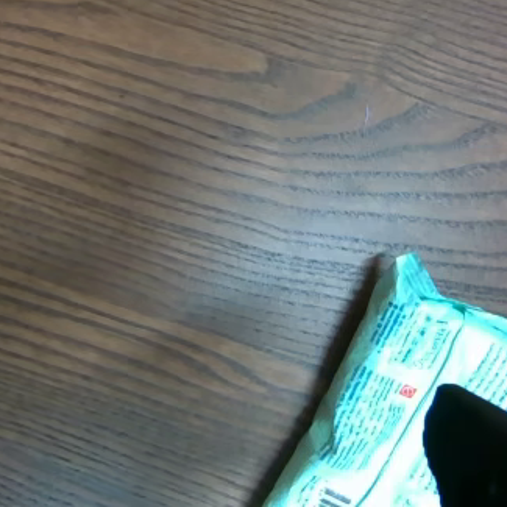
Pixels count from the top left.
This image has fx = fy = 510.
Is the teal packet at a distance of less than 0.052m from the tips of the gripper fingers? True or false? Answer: false
